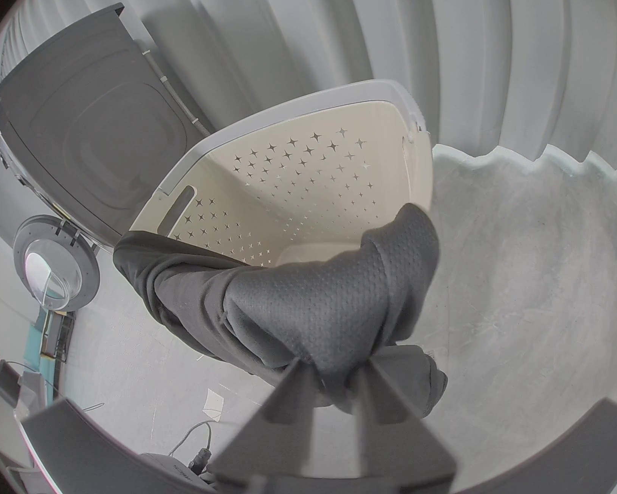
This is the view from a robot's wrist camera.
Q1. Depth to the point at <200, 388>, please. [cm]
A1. 45.6cm

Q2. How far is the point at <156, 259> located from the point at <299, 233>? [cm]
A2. 35.2cm

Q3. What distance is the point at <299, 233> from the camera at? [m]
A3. 0.507m

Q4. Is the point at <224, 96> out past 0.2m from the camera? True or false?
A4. True

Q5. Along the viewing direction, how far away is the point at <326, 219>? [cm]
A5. 42.8cm

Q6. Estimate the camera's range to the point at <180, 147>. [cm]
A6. 45.0cm

